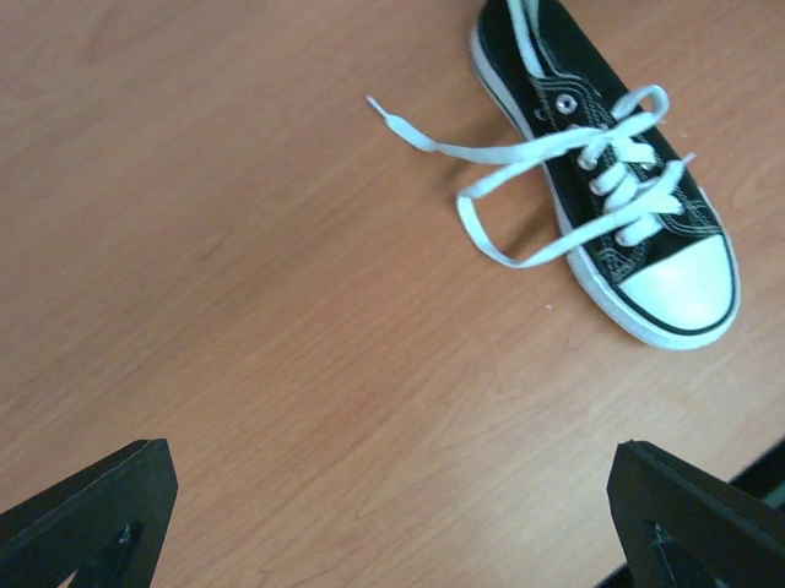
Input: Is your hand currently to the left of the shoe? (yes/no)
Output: yes
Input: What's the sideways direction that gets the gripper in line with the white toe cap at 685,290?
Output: right
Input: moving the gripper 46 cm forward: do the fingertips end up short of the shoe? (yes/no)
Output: no
